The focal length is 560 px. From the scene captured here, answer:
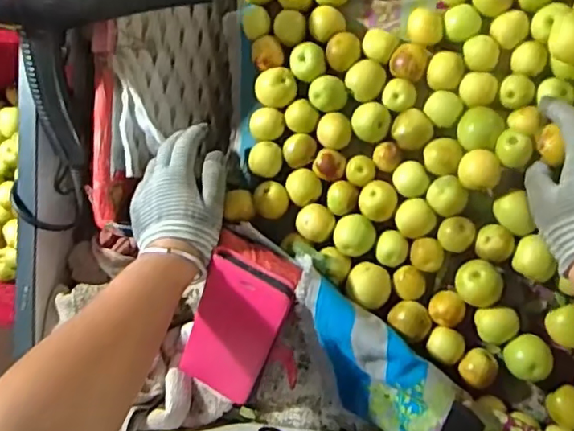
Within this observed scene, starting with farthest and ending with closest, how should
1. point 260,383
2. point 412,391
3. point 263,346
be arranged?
point 260,383
point 263,346
point 412,391

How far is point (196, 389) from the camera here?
1.920 feet

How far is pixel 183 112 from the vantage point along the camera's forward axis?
0.631m

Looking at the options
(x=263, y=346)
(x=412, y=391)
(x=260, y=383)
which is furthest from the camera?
(x=260, y=383)

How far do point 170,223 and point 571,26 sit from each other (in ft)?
1.239

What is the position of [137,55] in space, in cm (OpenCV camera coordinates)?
(-16.0, -17.1, 59.3)

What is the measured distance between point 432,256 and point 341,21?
244 millimetres

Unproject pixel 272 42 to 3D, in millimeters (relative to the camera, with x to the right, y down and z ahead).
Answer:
(-14, -174, 560)

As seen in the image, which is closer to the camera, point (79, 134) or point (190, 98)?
point (79, 134)

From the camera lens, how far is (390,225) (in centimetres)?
55.2

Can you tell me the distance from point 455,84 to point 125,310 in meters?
0.353

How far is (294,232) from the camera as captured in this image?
1.825 ft

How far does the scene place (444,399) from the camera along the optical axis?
47.8 cm

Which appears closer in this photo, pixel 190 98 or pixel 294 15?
pixel 294 15

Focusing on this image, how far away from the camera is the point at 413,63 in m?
0.526

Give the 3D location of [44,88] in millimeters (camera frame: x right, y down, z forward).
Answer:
(-233, -122, 534)

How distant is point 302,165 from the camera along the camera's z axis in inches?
21.79

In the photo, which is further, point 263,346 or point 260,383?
point 260,383

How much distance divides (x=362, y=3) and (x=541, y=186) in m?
0.249

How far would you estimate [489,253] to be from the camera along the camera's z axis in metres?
0.505

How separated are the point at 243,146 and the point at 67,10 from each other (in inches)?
8.28

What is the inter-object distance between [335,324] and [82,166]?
0.304 m

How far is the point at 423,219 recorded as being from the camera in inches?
20.56
